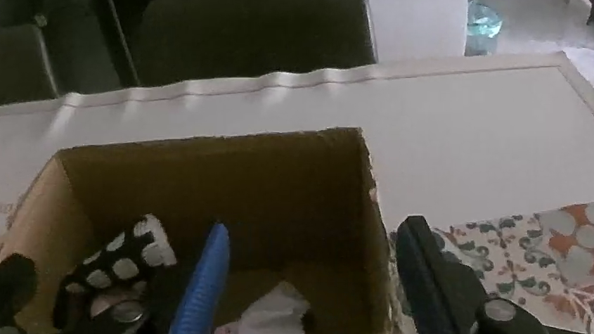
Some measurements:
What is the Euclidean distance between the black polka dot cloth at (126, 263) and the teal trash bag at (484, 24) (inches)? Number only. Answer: 69
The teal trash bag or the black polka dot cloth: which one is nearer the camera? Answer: black polka dot cloth
